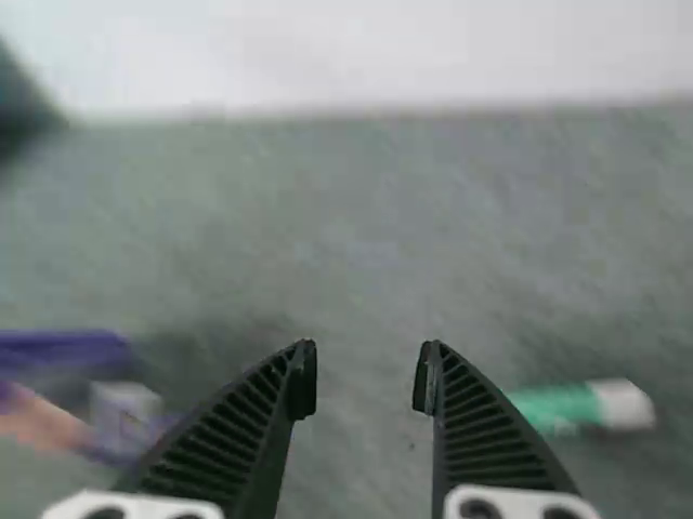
<question>Tell me how far into the scene the spot at pixel (182, 221) sits, measured from the camera.</question>
<answer>The camera is 40.4 cm from the spot at pixel (182, 221).</answer>
<question>Tell me how far into the scene the spot at pixel (133, 21) sits, measured from the camera.</question>
<answer>The camera is 40.8 cm from the spot at pixel (133, 21).</answer>
<question>Tell me how far into the scene the spot at pixel (164, 95) sits, measured from the camera.</question>
<answer>The camera is 46.8 cm from the spot at pixel (164, 95).</answer>
<question>Tell me how far into the scene the spot at pixel (599, 443) sits, measured from the camera.</question>
<answer>The camera is 24.8 cm from the spot at pixel (599, 443).</answer>
<question>Tell me how far into the scene the spot at pixel (637, 188) sits, measured from the camera.</question>
<answer>The camera is 32.8 cm from the spot at pixel (637, 188).</answer>
<question>Tell me how far into the scene the spot at pixel (91, 478) sits, measured from the camera.</question>
<answer>The camera is 29.3 cm from the spot at pixel (91, 478).</answer>
<question>What's the range from the camera to the spot at pixel (371, 271)?</question>
<answer>Looks like 33.4 cm.</answer>
